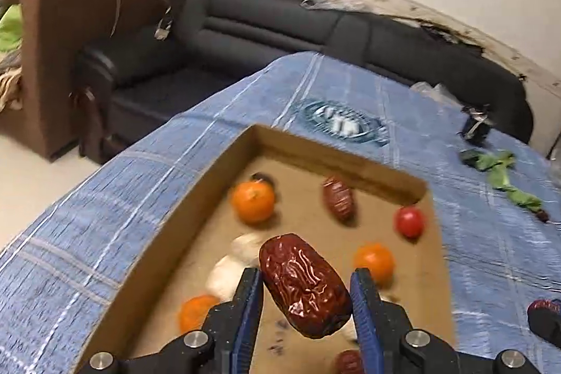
If I want a cropped picture showing the wrinkled red date without the small red fruit seen at 408,221, should I cut from the right or left side?

Right.

If you ran a tape measure from the lens to each object, which of the small red fruit seen at 408,221 or the wrinkled red date would give the larger reading?

The small red fruit.

Rotate this picture by 180°. Which side is the wrinkled red date on relative to the small red fruit seen at 408,221, left or right?

Right.

